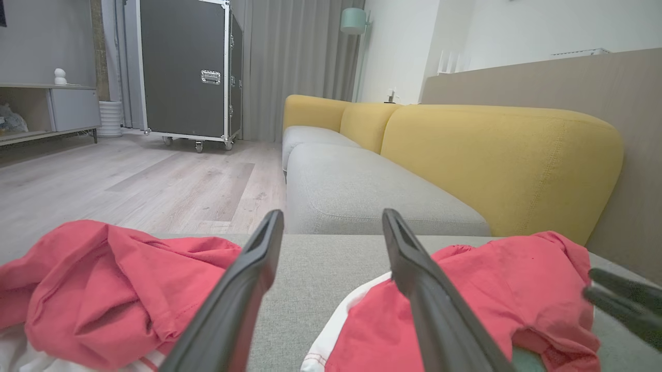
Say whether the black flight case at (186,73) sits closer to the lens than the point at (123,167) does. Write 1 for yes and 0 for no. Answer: 0
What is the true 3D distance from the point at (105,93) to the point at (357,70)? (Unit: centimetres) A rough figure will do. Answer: 282 cm
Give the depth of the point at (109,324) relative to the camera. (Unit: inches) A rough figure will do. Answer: 7 in
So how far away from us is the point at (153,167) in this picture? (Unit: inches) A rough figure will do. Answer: 70 in
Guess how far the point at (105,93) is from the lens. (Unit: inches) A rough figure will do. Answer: 95 in
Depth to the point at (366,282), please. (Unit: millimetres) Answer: 317 mm
